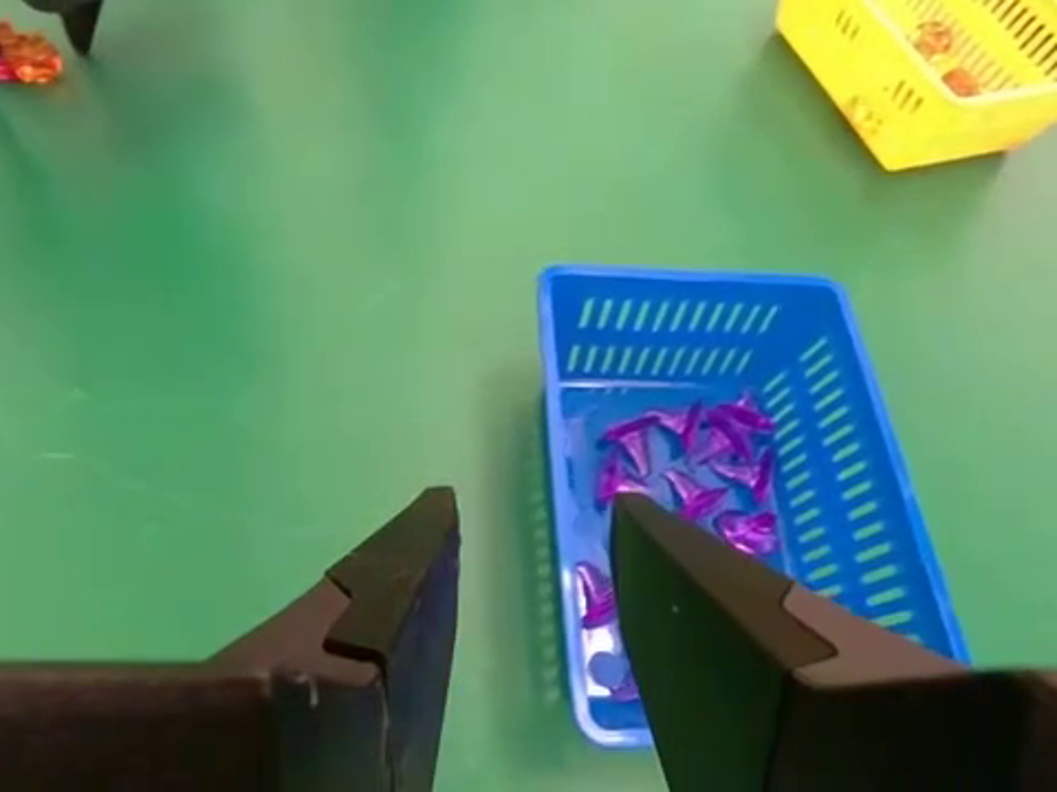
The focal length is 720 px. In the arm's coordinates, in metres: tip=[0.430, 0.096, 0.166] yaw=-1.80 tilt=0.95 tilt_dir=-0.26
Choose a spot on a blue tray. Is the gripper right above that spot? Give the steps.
Blue tray: at (741, 518)
Spot straight below the gripper: (485, 707)
Error right in the image ≈ 0.097 m
Error up in the image ≈ 0.066 m
Image right, in the arm's axes = (cos(yaw), sin(yaw)) = (cos(-1.80), sin(-1.80)) = (-0.227, -0.974)
Image up, in the arm's axes = (-sin(yaw), cos(yaw)) = (0.974, -0.227)
Move = error right × image right + error up × image up = 0.097 × (-0.227, -0.974) + 0.066 × (0.974, -0.227) = (0.042, -0.109) m
Target = tip + move = (0.430, 0.096) + (0.042, -0.109) = (0.472, -0.013) m
Length of the move = √(0.042² + (-0.109)²) = 0.117 m
Lined up (within 0.02 m)? 0.117 ≥ 0.02, so no
